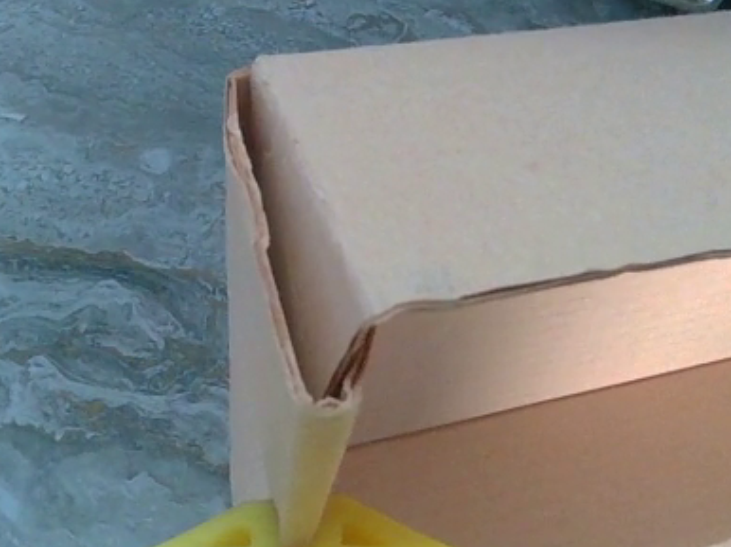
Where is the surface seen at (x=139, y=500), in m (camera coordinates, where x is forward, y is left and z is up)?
(0.206, 0.065, -0.065)

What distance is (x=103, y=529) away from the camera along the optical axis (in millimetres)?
202

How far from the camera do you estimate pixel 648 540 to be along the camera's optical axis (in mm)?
167

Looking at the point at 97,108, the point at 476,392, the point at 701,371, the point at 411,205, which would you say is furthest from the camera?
the point at 97,108

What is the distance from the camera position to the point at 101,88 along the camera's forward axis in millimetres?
252

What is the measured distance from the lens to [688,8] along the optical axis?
0.271 m

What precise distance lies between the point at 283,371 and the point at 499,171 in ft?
0.094

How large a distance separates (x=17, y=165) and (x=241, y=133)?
0.624ft

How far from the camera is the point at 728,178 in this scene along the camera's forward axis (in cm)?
8.1

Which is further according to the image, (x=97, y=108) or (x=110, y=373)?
(x=97, y=108)

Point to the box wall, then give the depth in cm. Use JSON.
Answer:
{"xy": [555, 152], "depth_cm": 7.8}

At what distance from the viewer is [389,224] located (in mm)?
67

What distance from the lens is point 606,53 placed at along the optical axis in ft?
0.299

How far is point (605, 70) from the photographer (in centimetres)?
8.9

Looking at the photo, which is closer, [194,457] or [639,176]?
[639,176]

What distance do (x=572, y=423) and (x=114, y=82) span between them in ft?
0.609

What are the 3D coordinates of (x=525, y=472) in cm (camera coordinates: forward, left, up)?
(16.8, -3.5, -4.4)

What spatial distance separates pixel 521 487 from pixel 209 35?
7.40 inches
